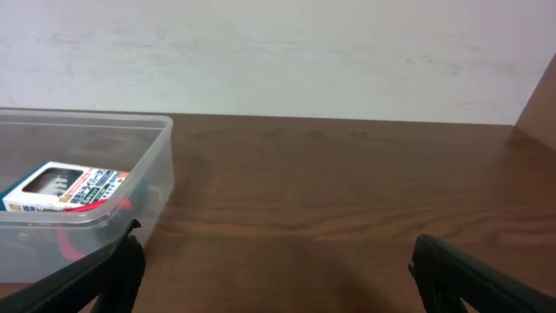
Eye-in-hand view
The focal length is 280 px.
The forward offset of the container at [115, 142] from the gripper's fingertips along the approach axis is 26.9 cm.
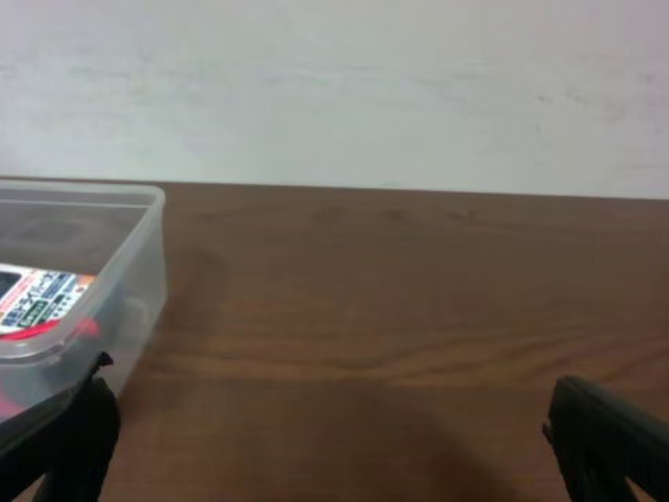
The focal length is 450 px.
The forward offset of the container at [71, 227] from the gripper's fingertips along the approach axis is 27.0 cm.
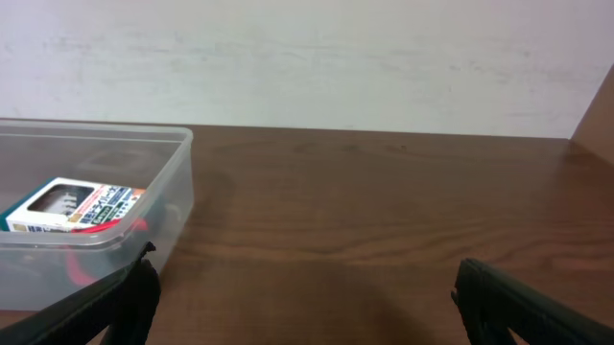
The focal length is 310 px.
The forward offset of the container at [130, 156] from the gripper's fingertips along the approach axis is 27.1 cm.
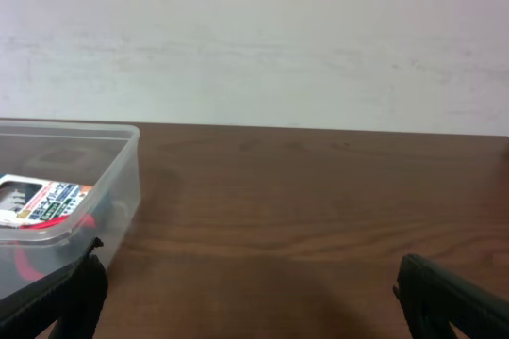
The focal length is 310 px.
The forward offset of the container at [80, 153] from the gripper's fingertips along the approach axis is 27.1 cm.
